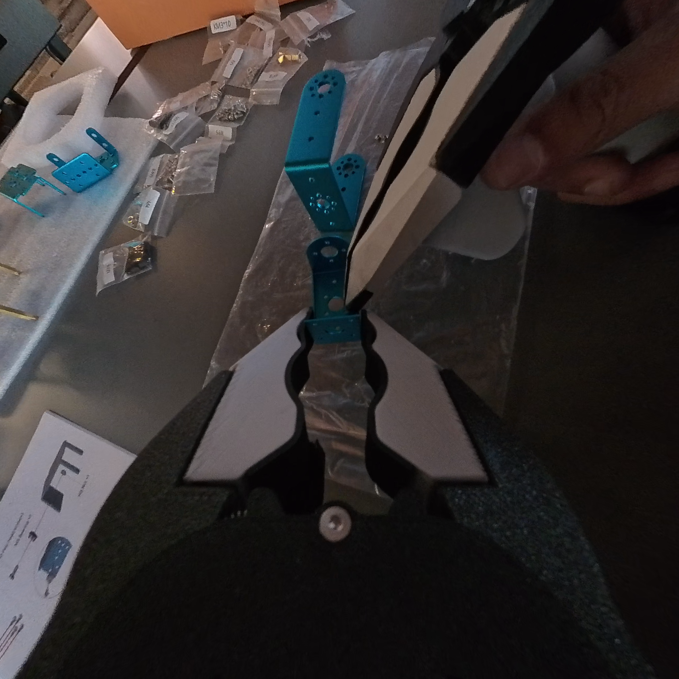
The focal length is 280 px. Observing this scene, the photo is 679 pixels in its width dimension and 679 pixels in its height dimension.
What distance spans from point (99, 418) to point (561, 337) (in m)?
0.299

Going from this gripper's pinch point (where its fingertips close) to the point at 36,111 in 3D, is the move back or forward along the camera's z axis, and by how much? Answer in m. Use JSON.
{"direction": "forward", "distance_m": 0.189}

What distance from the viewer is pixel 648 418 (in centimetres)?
12.4

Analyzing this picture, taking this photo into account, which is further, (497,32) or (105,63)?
(105,63)

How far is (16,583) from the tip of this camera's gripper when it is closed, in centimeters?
27.5

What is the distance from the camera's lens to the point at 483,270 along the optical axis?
161mm

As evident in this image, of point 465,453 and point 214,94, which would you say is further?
point 214,94

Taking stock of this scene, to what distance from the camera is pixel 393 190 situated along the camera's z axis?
0.105 metres

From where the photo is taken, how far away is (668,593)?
0.353 feet

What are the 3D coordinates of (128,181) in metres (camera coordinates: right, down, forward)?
(-0.203, -0.153, 0.275)

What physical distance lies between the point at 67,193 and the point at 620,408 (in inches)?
18.83

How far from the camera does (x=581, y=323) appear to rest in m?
0.141

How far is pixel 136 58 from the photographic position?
1.151 ft

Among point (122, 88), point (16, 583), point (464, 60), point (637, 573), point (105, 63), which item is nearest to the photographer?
point (464, 60)

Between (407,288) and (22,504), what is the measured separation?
0.308 metres

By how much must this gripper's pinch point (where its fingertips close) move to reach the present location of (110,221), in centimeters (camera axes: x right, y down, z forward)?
(-21.8, -9.7, 11.8)

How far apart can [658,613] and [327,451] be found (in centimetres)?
14.2

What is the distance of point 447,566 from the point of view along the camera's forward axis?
0.046 m

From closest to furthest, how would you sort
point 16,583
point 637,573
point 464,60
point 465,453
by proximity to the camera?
point 465,453 < point 464,60 < point 637,573 < point 16,583

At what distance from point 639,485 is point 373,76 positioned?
1.009ft

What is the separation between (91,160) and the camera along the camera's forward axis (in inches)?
10.51

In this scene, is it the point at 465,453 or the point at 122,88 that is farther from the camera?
the point at 122,88

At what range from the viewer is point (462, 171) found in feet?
0.289

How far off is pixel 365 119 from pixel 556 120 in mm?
171

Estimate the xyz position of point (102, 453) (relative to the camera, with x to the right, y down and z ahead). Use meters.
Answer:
(-0.165, 0.079, 0.198)

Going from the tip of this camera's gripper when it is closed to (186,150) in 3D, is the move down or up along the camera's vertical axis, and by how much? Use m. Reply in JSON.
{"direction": "up", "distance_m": 0.156}

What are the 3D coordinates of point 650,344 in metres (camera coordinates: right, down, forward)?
(0.143, 0.002, 0.131)
